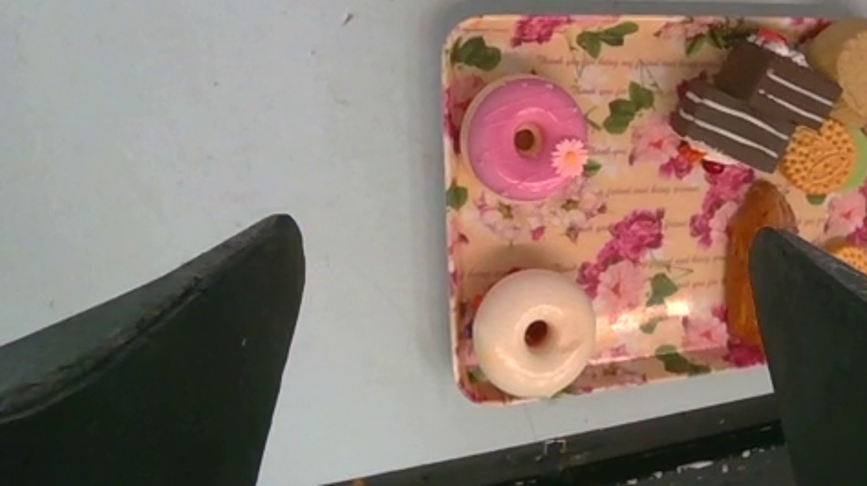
From the end effector fingertips to the tray near (653, 200) it is 32.7 centimetres.
The approach depth from the fingertips to the pink donut near (524, 117) is about 19.3 centimetres.
